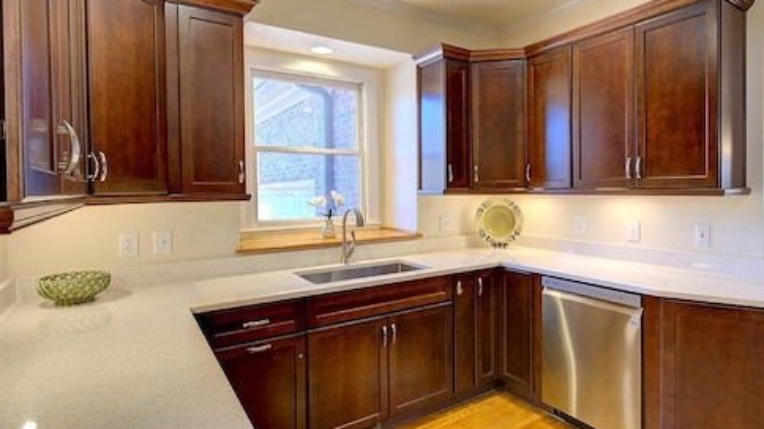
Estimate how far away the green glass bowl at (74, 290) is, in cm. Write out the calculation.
Edges: (37, 292), (110, 283)
Actual span ≈ 32.3 cm
Apparent span = sqrt((110 - 37)^2 + (292 - 283)^2) = 74 px
Focal length ≈ 450 px
Distance = focal length * actual span / apparent span = 450 * 32.3 / 74 = 196.4 cm
